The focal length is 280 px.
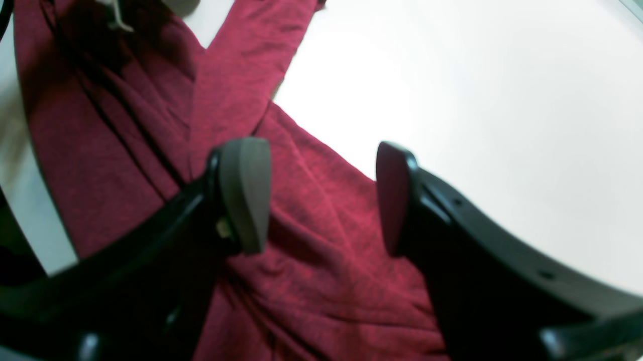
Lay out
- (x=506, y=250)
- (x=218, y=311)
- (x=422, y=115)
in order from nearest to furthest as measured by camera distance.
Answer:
(x=506, y=250), (x=218, y=311), (x=422, y=115)

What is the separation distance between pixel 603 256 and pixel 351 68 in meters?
0.263

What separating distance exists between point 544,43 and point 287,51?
28.2 centimetres

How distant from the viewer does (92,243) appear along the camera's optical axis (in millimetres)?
180

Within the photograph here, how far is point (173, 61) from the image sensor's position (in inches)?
9.18

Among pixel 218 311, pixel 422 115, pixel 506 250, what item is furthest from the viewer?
pixel 422 115

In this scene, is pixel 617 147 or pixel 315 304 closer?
pixel 315 304

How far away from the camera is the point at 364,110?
24.7 centimetres

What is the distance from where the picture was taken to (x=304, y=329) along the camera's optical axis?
6.81 inches

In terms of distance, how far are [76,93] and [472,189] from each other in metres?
0.325

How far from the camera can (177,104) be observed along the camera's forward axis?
0.721ft

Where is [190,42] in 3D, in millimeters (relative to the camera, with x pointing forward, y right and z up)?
(243, -117, 123)

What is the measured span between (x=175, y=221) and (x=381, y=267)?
0.153 meters

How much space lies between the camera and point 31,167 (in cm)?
19.9

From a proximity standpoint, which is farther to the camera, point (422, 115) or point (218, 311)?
point (422, 115)

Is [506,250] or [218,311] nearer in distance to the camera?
[506,250]

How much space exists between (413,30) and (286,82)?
150 mm

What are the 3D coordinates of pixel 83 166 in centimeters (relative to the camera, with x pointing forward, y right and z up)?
(19.9, -17.4, 1.0)

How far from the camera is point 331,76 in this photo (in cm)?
25.7

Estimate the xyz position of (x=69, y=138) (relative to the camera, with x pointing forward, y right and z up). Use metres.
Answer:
(0.204, -0.190, 0.032)

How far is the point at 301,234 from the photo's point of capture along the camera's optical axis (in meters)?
0.186

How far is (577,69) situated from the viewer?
0.954 feet

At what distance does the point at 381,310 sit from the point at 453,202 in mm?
132
